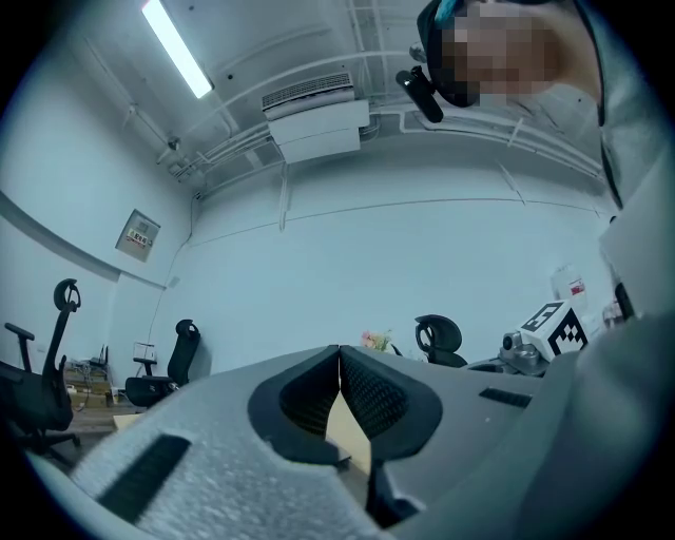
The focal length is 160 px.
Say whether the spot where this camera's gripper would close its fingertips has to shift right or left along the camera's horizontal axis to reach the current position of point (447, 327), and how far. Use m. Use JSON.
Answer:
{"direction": "right", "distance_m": 0.430}

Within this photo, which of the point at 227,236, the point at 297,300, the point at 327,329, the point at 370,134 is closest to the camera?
the point at 327,329

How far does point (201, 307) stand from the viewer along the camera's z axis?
1408 mm

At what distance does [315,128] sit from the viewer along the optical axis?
1275mm

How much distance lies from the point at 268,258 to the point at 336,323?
0.86m

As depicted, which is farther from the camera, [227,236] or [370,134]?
[227,236]

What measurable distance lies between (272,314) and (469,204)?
2022mm

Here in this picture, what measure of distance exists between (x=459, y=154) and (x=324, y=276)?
7.255ft

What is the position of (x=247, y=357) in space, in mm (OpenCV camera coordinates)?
(-738, 754, 1113)

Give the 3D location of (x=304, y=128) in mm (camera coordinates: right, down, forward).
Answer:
(-319, -1368, 1269)

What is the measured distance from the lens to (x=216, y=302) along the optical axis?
4.543ft

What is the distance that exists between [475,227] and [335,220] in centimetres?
124.1

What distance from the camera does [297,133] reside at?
4.321ft

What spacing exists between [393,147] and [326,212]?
1317 millimetres

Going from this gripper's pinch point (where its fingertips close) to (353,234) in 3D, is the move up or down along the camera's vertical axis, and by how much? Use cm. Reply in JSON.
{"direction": "up", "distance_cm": 31.8}

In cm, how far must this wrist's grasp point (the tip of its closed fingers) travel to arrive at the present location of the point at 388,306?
101.8

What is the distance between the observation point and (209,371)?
1123mm

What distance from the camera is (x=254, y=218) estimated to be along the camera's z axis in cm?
168.7

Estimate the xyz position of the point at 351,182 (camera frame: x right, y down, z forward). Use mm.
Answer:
(159, -877, 1562)

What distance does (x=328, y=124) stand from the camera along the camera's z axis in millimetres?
1249

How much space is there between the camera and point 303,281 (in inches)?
49.51

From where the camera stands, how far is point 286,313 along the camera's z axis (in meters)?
1.19

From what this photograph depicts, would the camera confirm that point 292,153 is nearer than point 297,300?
No

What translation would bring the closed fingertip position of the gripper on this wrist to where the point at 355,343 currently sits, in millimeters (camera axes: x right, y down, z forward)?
(120, 461, 883)

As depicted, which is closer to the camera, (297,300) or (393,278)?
(393,278)

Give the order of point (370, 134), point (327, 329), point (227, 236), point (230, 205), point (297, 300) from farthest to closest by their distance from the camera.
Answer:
point (230, 205) > point (227, 236) > point (370, 134) > point (297, 300) > point (327, 329)

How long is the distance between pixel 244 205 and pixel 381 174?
172.9 centimetres
